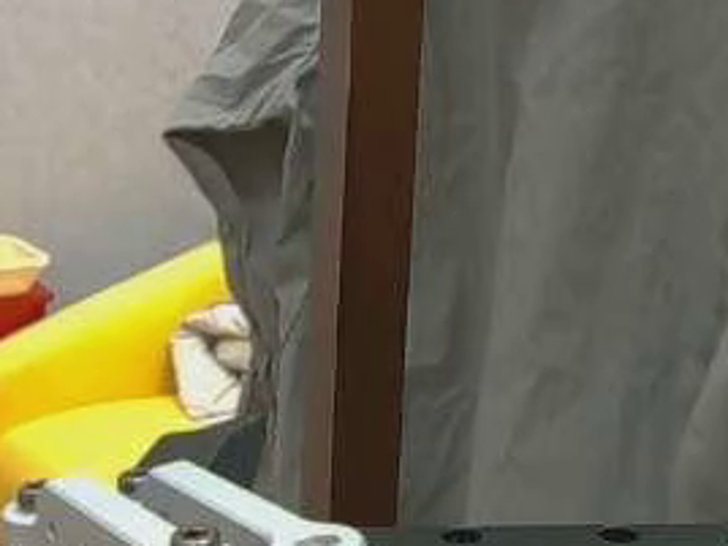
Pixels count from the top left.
Tell me the distance from the viewpoint to pixel (370, 468). [centimeters] -> 51.8 centimetres
Pixel (4, 346) — depth, in centimeters? -> 187.4 centimetres
For pixel (104, 245) and pixel (675, 493), how much farther from the camera is the first, in centimeters? -> 181.4 centimetres
how far is pixel (278, 39) from pixel (4, 346) in real life
[centimeters] -> 137.0 centimetres
